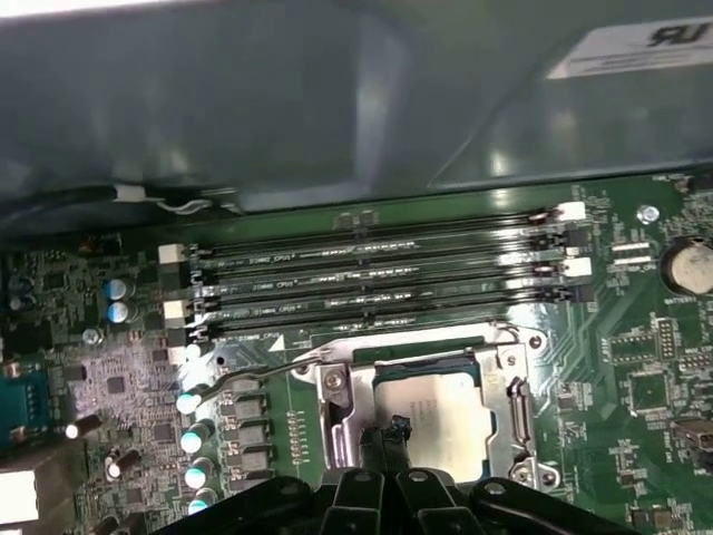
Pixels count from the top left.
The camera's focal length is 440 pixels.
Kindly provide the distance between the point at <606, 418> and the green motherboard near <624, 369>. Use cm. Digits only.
2.2
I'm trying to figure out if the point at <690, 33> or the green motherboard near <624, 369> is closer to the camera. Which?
point at <690, 33>
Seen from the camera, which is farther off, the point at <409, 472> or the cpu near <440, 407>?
cpu near <440, 407>
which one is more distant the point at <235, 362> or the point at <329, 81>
point at <235, 362>
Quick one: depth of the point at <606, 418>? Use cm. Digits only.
18.1
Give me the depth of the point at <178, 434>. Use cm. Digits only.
17.8
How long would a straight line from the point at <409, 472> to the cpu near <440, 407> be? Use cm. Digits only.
6.1
